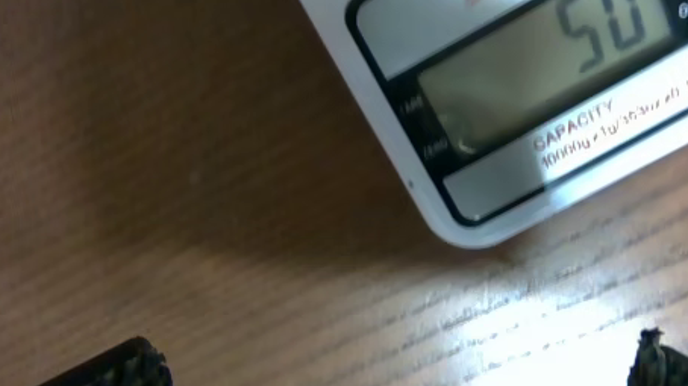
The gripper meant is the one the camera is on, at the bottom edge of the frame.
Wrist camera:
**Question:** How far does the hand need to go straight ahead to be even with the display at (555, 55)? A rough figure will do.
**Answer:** Roughly 3 centimetres.

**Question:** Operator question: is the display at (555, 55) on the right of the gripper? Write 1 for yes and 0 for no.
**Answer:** 1

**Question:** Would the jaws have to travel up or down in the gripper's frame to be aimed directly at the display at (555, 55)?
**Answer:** Up.

